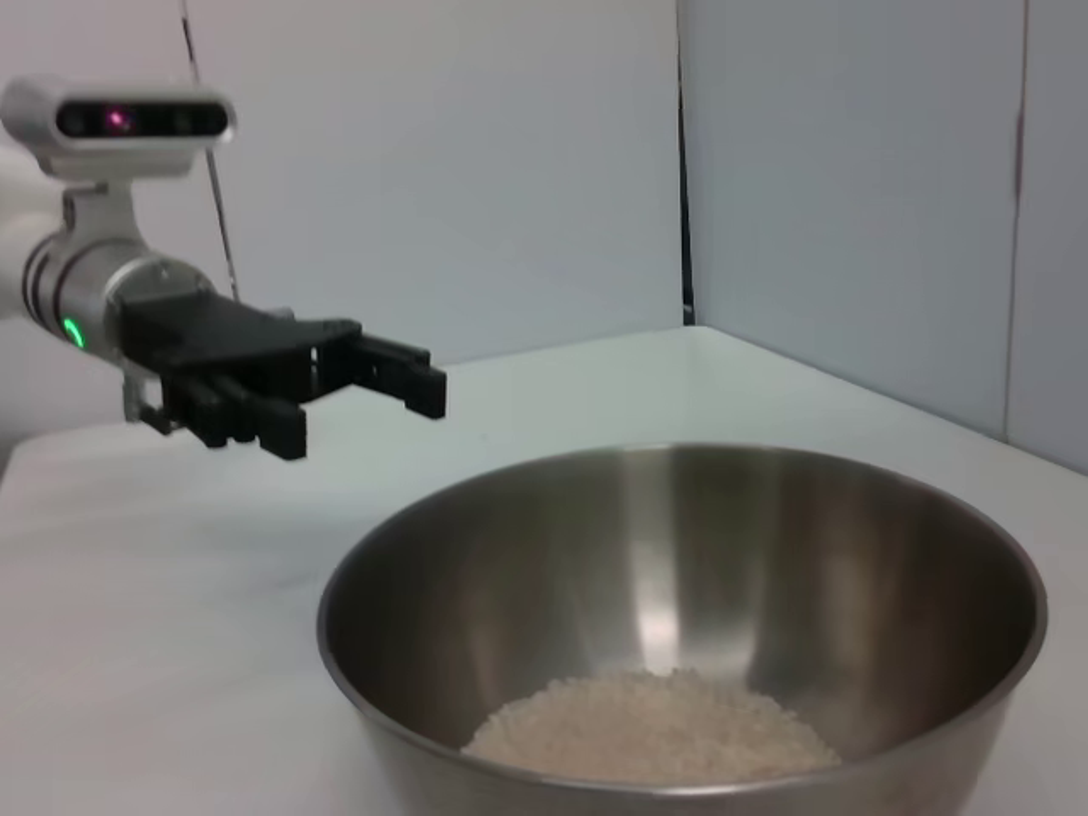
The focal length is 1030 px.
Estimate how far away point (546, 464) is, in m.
0.430
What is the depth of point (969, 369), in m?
0.676
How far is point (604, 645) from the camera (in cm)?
41.9
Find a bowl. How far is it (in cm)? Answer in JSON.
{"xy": [680, 527], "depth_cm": 43.2}
